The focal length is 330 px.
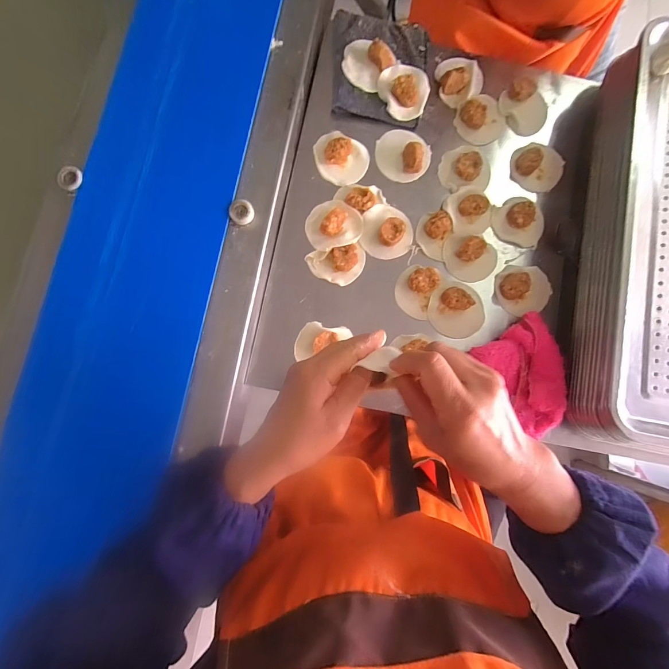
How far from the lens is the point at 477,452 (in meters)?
0.23

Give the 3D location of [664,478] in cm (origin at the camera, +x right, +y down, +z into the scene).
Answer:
(107.0, 46.9, 106.9)

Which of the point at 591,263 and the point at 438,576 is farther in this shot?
the point at 591,263

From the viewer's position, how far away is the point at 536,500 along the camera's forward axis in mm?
238

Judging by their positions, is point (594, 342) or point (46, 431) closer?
point (46, 431)

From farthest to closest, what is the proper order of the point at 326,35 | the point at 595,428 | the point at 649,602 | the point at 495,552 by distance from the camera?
the point at 326,35 → the point at 595,428 → the point at 495,552 → the point at 649,602

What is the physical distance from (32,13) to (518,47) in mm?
2024

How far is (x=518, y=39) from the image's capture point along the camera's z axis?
617 millimetres

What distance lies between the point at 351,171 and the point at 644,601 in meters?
0.55

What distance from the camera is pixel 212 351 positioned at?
41.8cm

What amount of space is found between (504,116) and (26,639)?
80.1cm

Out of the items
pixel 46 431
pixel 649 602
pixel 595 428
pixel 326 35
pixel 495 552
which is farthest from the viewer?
pixel 326 35

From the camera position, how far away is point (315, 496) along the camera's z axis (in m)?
0.40

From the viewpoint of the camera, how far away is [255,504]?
25.8cm

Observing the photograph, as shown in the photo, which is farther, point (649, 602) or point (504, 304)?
point (504, 304)

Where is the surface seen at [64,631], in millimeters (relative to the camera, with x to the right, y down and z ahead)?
(-181, 200, 221)

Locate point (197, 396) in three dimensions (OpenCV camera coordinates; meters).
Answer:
(-0.167, 0.076, 0.403)

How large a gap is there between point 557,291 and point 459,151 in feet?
0.90

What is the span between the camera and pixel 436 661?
20.0 centimetres

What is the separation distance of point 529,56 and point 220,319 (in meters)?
0.76

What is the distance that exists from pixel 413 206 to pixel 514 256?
0.571 ft

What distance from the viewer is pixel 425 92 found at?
0.51 metres

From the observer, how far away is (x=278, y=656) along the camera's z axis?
202mm
